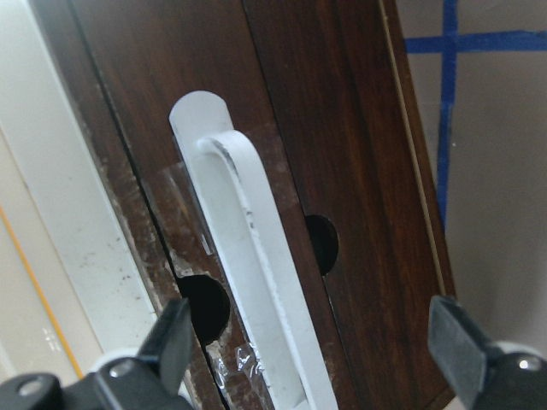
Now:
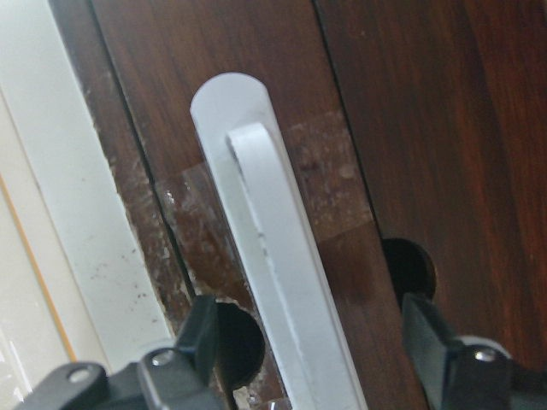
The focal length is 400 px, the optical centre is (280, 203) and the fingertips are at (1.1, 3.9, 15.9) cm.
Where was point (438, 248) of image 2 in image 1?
[338, 219]
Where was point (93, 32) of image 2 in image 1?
[82, 49]
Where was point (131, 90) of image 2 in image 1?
[117, 101]
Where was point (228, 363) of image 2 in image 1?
[202, 323]
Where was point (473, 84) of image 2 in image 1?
[353, 105]
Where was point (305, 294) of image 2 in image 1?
[280, 253]
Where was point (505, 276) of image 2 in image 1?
[377, 236]
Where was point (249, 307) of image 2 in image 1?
[218, 276]
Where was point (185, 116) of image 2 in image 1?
[163, 124]
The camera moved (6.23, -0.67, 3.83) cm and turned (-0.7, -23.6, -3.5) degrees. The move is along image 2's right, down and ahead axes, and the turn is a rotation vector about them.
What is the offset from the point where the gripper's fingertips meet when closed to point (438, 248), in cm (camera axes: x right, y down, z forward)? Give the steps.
Match in image 1: (338, 219)
Lens distortion: small
Without the rotation = (338, 219) rotated by (0.7, 23.6, 3.5) degrees = (527, 226)
Shift in x = 527 − 438 = 89 px
Pixels from centre = 527 − 280 = 247 px
Depth = (focal length × move right − pixels from centre × move ahead) ÷ shift = (400 × 6.23 − 247 × 3.83) ÷ 89 = (2492 − 946.01) ÷ 89 = 1545.99 ÷ 89 = 17.4 cm
Right of the camera = (x − centre x) × depth ÷ focal length = (438 − 280) × 17.4 ÷ 400 = 6.9 cm
Down from the camera = (y − centre y) × depth ÷ focal length = (248 − 203) × 17.4 ÷ 400 = 2.0 cm
From the fingertips = (right, down, depth) − fingertips = (6.9, 2.0, 17.4) − (1.1, 3.9, 15.9) = (5.8, -1.9, 1.5) cm
Would closing now pinch that exact spot? no
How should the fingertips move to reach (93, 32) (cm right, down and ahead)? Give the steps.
Match in image 1: (82, 49)
Lens distortion: small
Without the rotation = (82, 49) rotated by (0.7, 23.6, 3.5) degrees = (269, 53)
Shift in x = 269 − 93 = 176 px
Pixels from centre = 269 − 280 = -11 px
Depth = (focal length × move right − pixels from centre × move ahead) ÷ shift = (400 × 6.23 − (-11) × 3.83) ÷ 176 = (2492 − (-42.13)) ÷ 176 = 2534.13 ÷ 176 = 14.4 cm
Right of the camera = (x − centre x) × depth ÷ focal length = (93 − 280) × 14.4 ÷ 400 = -6.7 cm
Down from the camera = (y − centre y) × depth ÷ focal length = (32 − 203) × 14.4 ÷ 400 = -6.2 cm
From the fingertips = (right, down, depth) − fingertips = (-6.7, -6.2, 14.4) − (1.1, 3.9, 15.9) = (-7.8, -10.1, -1.5) cm
Would closing now pinch that exact spot? no
